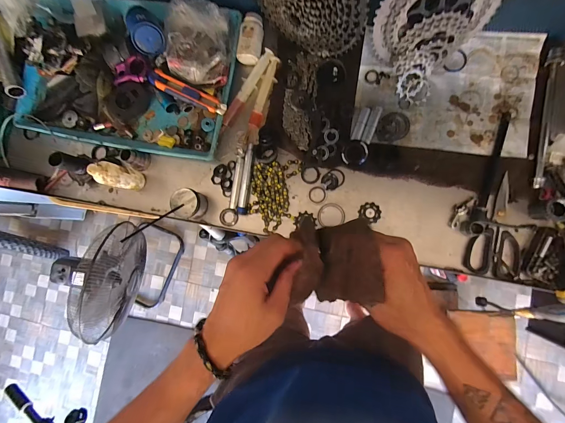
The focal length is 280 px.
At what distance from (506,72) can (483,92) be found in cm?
4.8

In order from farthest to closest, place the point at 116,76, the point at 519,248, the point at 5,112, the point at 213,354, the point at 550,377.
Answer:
the point at 550,377 > the point at 5,112 > the point at 116,76 > the point at 519,248 > the point at 213,354

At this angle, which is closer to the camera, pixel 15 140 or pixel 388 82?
pixel 388 82

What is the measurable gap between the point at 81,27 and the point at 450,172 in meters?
0.746

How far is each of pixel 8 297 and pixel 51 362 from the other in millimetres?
463

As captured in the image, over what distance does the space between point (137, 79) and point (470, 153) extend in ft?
2.035

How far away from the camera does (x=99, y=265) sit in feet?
3.760

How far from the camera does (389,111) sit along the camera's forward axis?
510 millimetres

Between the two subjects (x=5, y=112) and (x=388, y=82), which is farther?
(x=5, y=112)

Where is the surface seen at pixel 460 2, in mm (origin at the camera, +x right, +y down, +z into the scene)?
(249, -292, 390)

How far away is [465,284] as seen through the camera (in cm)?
131.1

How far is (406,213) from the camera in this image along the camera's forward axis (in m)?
0.499

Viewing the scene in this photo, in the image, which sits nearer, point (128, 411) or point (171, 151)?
point (128, 411)

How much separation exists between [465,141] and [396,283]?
36.2cm

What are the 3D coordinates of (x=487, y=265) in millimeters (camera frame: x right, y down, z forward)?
(351, 93, 478)

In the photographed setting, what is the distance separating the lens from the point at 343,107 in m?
0.523

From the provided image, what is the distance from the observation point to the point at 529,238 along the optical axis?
46.9cm

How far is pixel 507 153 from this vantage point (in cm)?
47.7

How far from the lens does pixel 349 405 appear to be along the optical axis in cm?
31.4

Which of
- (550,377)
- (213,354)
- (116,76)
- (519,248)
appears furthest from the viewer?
(550,377)

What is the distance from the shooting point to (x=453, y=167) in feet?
1.611

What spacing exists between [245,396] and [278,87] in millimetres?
523

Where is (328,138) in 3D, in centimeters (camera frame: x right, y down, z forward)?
(8.4, -13.5, 51.5)
